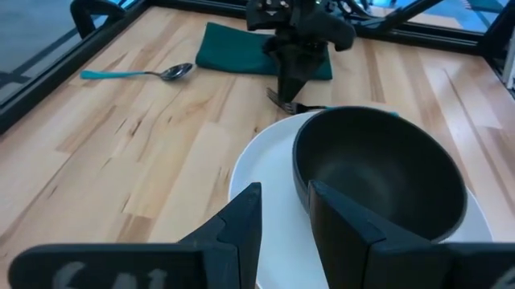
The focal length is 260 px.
In order to align with the fork seen at (294, 107), should the arm translate left or right?
Answer:
Right.
How far in front of the end effector tip, along its axis, is the bowl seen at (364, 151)?
Answer:
6.9 inches.
How far is the spoon from my fingertips?
Answer:
14.1 inches.
In the wrist camera image, what side-to-side and up-down translation aligns the tool tip with the dark green napkin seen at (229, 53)?
Answer:
2.5 inches to the left, 2.2 inches up.
Does the bowl lie on the left-hand or right-hand side of the gripper?
Answer:
Right.
